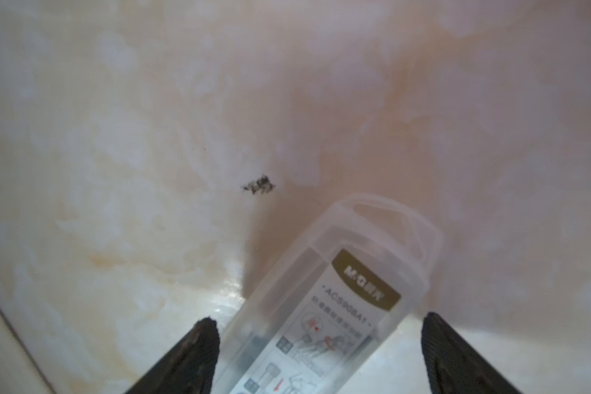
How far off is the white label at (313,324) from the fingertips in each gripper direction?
0.1 in to the left; 0.3 in up; 0.1 in back
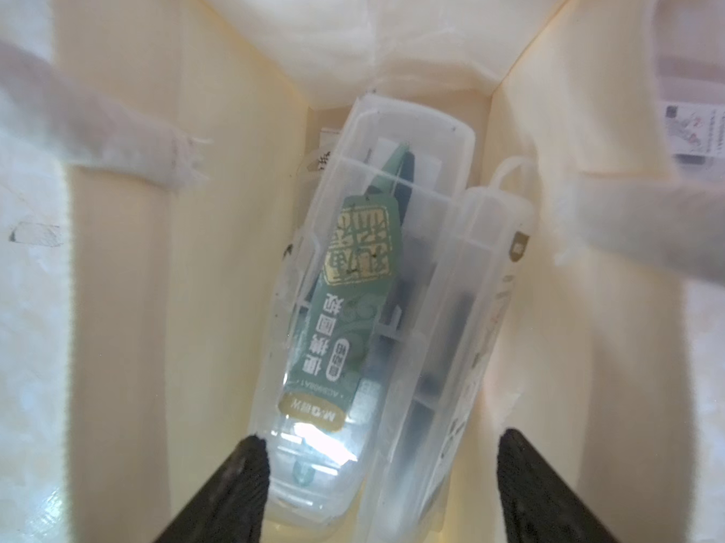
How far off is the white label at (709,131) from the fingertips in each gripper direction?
6.6 in to the right; 2.2 in up; 5.2 in forward
